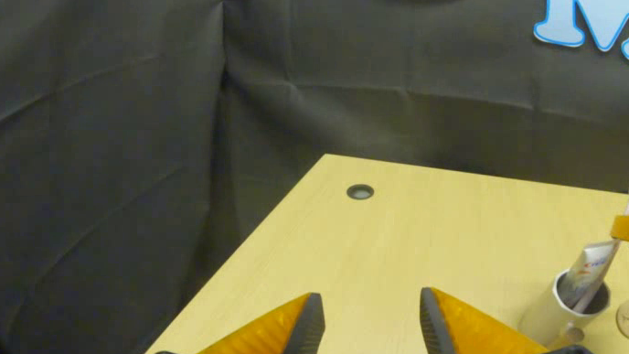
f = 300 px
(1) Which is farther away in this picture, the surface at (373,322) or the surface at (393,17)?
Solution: surface at (393,17)
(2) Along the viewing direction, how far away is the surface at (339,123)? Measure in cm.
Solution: 77.5
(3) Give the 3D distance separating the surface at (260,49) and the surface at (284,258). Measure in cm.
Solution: 64.9
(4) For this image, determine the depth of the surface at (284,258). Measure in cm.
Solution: 47.8
